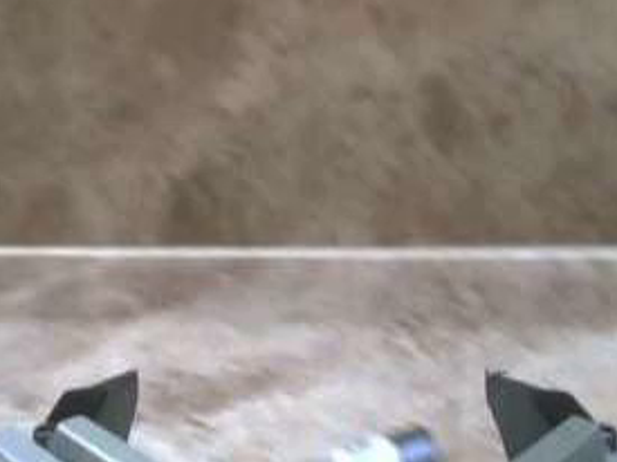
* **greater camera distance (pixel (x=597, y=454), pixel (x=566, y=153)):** pixel (x=566, y=153)
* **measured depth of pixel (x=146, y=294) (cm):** 36
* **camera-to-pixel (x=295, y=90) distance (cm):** 35
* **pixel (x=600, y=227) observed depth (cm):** 36
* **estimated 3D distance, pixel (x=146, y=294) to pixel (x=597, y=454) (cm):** 26
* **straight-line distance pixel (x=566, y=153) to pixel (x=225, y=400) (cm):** 18
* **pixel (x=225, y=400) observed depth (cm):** 31
